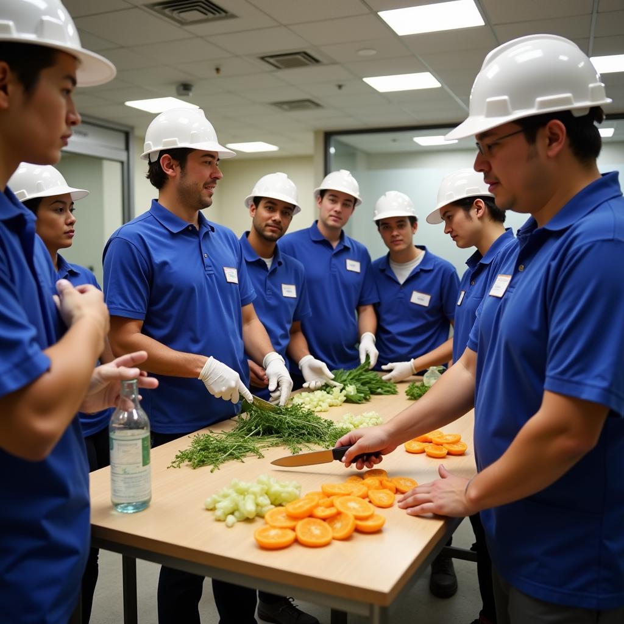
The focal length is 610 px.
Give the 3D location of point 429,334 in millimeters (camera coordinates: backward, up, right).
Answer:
(-3973, -150, 769)

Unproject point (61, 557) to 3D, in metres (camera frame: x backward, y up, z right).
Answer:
(-1.15, -0.46, -0.48)

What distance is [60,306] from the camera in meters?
1.23

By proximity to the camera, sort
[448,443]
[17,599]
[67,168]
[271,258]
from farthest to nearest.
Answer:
[67,168] > [271,258] > [448,443] > [17,599]

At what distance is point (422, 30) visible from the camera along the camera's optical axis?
5078 millimetres

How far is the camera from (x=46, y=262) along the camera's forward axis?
1.31 metres

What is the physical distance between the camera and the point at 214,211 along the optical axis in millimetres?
12625

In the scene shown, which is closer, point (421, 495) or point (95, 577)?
point (421, 495)

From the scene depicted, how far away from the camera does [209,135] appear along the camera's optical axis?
2508 mm

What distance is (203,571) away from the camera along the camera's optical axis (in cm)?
136

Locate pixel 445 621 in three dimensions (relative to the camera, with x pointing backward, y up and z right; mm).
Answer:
(-2930, -1498, 647)

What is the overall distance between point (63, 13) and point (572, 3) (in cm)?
449

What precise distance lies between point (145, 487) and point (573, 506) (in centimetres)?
101

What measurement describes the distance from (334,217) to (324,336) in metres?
0.83

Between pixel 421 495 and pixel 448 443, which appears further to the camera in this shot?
pixel 448 443

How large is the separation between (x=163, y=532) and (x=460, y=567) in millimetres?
2596

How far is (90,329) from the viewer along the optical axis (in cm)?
109

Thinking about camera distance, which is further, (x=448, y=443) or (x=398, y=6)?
(x=398, y=6)

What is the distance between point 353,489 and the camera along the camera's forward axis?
1.64 m

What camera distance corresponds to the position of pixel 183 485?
1.73 meters

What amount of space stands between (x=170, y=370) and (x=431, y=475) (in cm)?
100

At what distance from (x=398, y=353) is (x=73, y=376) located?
3.13m

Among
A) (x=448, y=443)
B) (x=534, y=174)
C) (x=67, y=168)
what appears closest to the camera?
(x=534, y=174)
